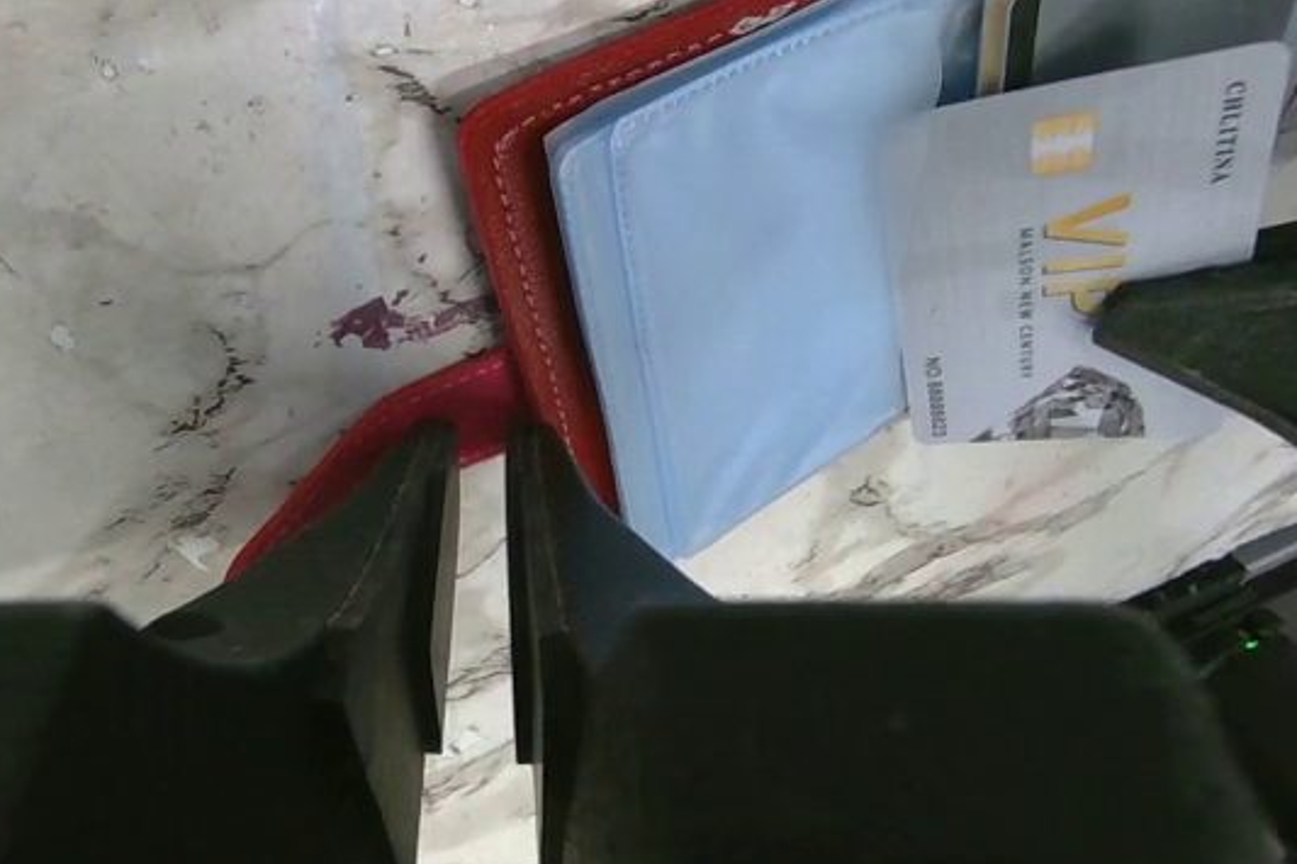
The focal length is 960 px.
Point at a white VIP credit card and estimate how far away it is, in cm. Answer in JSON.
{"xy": [1045, 198], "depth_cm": 15.1}
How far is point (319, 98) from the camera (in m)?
0.11
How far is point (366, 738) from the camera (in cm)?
7.2
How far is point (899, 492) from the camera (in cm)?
22.4
